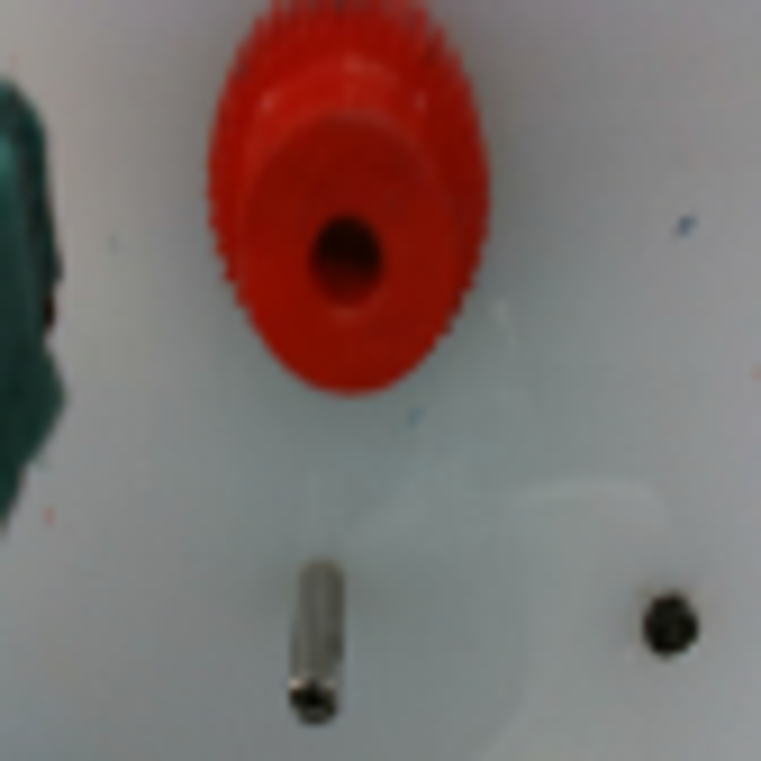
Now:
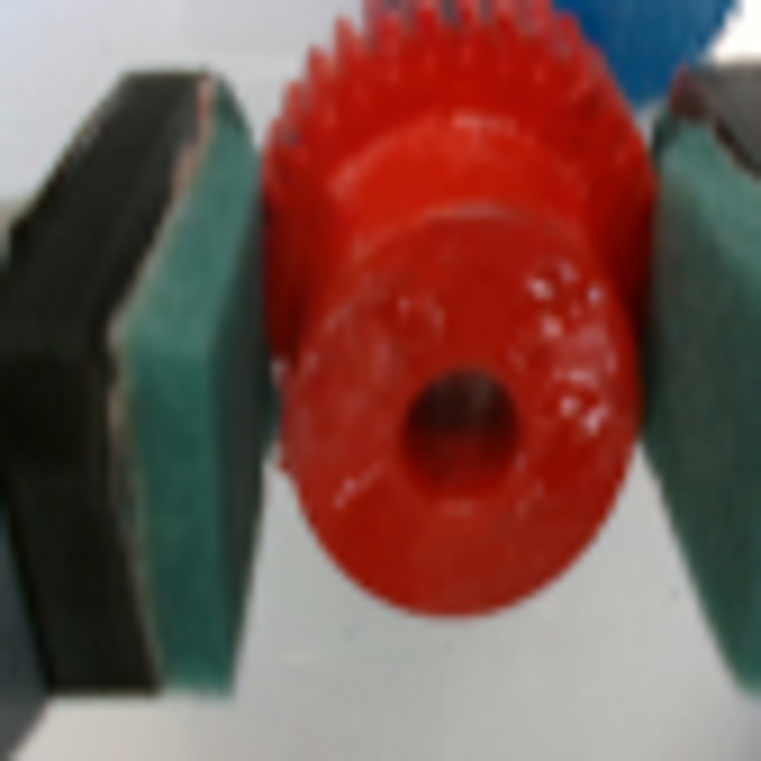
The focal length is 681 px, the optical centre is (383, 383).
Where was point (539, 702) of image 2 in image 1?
out of view
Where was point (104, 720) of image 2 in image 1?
out of view
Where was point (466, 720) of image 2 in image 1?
out of view
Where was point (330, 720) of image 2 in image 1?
out of view
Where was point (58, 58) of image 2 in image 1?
out of view
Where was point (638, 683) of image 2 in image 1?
out of view
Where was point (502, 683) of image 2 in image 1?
out of view
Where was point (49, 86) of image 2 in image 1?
out of view
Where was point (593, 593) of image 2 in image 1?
out of view
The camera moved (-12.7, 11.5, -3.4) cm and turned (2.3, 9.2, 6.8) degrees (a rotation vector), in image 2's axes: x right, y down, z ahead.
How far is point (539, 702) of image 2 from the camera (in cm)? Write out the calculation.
In image 1: out of view, so can't triangulate
Estimated depth ≈ 40.6 cm
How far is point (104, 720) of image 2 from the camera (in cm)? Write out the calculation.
In image 1: out of view, so can't triangulate
Estimated depth ≈ 39.2 cm
